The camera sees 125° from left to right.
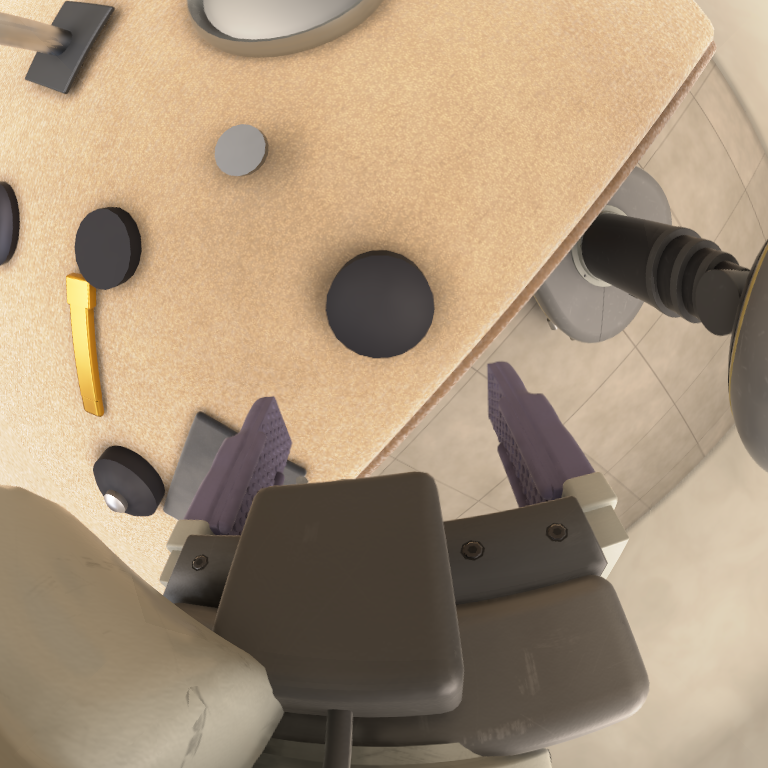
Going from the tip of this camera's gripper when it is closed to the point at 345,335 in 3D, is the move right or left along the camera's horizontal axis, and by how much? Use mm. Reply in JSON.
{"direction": "left", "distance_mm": 29}

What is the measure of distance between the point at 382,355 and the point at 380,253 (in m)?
0.081

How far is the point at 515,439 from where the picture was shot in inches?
4.20

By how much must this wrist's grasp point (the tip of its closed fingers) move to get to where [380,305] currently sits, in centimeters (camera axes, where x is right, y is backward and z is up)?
(-0.2, -9.5, 6.7)

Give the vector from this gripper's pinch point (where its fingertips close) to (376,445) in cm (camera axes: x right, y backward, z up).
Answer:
(-0.8, -21.3, -5.6)

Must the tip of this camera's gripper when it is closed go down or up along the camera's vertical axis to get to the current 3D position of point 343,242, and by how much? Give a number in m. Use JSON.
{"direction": "up", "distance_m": 0.124}

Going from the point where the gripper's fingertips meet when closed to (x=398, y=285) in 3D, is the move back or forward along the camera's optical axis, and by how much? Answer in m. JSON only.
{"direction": "forward", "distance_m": 0.090}

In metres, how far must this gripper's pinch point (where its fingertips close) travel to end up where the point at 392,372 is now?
0.169

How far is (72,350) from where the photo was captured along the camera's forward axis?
0.305 metres

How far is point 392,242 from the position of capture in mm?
268

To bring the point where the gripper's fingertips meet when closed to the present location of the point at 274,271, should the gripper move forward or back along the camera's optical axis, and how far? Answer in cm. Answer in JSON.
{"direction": "forward", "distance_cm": 11.9}

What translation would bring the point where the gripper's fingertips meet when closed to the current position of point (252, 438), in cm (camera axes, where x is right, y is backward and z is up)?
(-5.0, 3.1, -1.1)

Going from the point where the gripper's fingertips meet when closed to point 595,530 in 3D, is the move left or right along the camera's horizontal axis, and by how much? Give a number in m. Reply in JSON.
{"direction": "right", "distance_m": 0.050}

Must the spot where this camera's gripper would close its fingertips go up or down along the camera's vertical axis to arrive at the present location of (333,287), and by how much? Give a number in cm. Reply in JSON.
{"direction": "up", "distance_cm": 8.2}

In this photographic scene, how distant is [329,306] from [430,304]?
77mm

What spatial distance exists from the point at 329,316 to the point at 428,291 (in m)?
0.078

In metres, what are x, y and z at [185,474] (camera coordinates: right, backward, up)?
(-0.245, -0.379, -0.112)

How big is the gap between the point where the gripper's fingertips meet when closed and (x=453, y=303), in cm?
16.8

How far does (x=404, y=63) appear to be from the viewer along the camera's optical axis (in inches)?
7.57

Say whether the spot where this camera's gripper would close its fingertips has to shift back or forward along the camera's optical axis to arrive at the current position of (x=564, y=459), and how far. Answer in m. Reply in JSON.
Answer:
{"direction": "back", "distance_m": 0.069}
